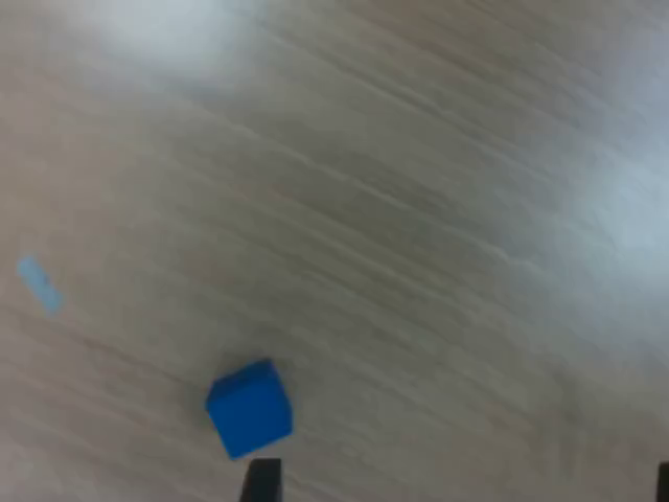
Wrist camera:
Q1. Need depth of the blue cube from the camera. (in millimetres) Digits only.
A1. 241

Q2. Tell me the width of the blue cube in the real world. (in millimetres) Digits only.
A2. 28

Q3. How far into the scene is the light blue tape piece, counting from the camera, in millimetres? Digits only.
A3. 253

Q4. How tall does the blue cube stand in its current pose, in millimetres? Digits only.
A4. 26

